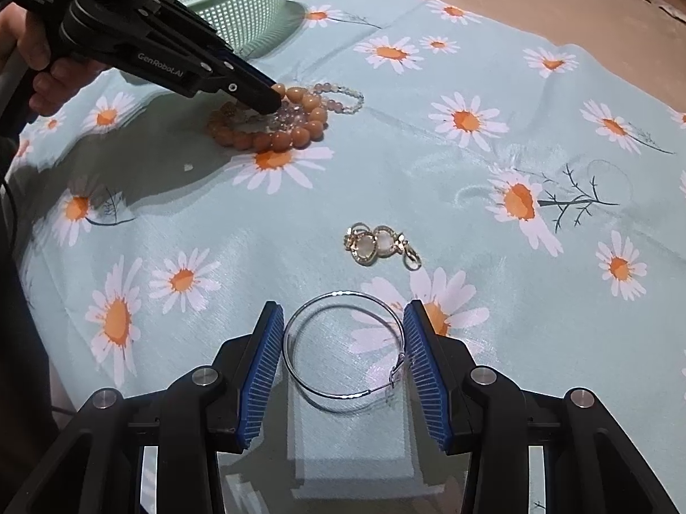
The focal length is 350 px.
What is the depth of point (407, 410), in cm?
11.9
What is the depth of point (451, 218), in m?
0.17
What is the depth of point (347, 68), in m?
0.26
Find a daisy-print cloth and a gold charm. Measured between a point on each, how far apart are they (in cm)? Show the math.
Daisy-print cloth: pixel (592, 242), depth ≈ 15.7 cm
Gold charm: pixel (366, 244), depth ≈ 16.5 cm
Offset in the image plane ≈ 13.0 cm
Depth offset = 16.5 - 15.7 = 0.8 cm
Total distance = √(offset in the image plane² + depth offset²) = √(13.0² + 0.8²) = 13.0 cm
